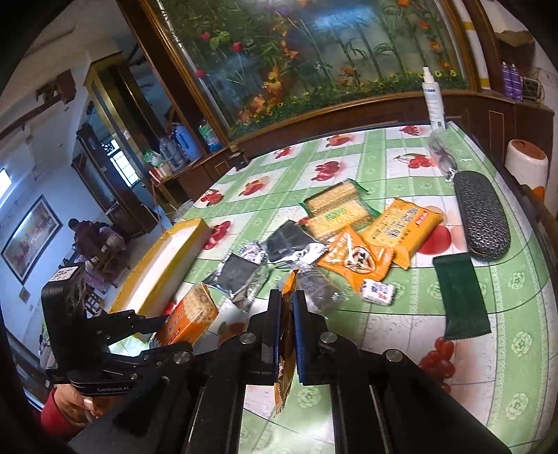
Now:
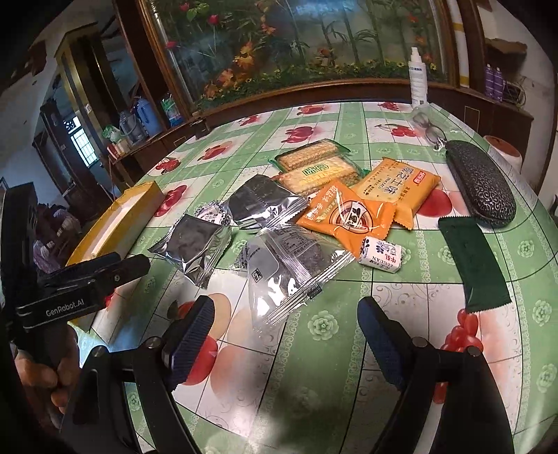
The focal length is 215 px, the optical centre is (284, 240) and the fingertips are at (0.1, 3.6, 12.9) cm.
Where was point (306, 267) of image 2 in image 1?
[316, 303]
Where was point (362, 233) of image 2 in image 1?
[365, 274]
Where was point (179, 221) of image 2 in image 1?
[226, 258]
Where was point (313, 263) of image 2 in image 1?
[322, 300]
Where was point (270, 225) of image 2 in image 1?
[296, 266]
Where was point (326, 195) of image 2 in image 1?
[340, 241]
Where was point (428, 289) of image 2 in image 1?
[413, 319]
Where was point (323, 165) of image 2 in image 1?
[342, 210]
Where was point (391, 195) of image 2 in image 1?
[393, 238]
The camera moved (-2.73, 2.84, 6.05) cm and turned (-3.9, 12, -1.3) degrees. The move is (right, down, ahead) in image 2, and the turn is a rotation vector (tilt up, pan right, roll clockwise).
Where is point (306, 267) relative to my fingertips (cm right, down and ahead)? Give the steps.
Same point in image 1: (316, 303)
Lens distortion: small
With the camera's turn undone = (316, 303) rotated by (3.9, -12, 1.3) degrees = (269, 287)
Parallax in x = 269 − 306 = -37 px
Pixels from centre = 269 − 284 = -15 px
Depth = (focal length × move right − pixels from centre × move ahead) ÷ parallax = (215 × (-2.73) − (-15) × 6.05) ÷ (-37) = (-586.95 − (-90.75)) ÷ (-37) = -496.2 ÷ (-37) = 13.4 cm
Right of the camera = (x − centre x) × depth ÷ focal length = (306 − 284) × 13.4 ÷ 215 = 1.4 cm
Down from the camera = (y − centre y) × depth ÷ focal length = (267 − 240) × 13.4 ÷ 215 = 1.7 cm
Offset = (right, down, depth) − fingertips = (1.4, 1.7, 13.4) − (0.1, 3.6, 12.9) = (1.3, -1.9, 0.5) cm
Is that point where the fingertips would close? maybe
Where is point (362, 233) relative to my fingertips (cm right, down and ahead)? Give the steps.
Same point in image 1: (365, 274)
Lens distortion: small
With the camera's turn undone = (365, 274) rotated by (3.9, -12, 1.3) degrees = (316, 259)
Parallax in x = 316 − 362 = -46 px
Pixels from centre = 316 − 284 = 32 px
Depth = (focal length × move right − pixels from centre × move ahead) ÷ parallax = (215 × (-2.73) − 32 × 6.05) ÷ (-46) = (-586.95 − 193.6) ÷ (-46) = -780.55 ÷ (-46) = 17.0 cm
Right of the camera ≈ 6.4 cm
Down from the camera ≈ -0.6 cm
Offset = (right, down, depth) − fingertips = (6.4, -0.6, 17.0) − (0.1, 3.6, 12.9) = (6.3, -4.2, 4.1) cm
Is that point where the fingertips would close? no
